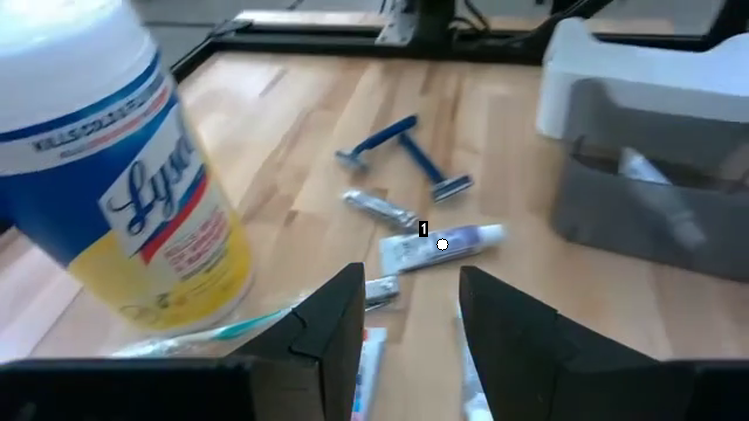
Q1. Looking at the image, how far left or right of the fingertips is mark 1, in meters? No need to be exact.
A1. 0.04 to the right

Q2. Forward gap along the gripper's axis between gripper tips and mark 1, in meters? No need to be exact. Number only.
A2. 0.18

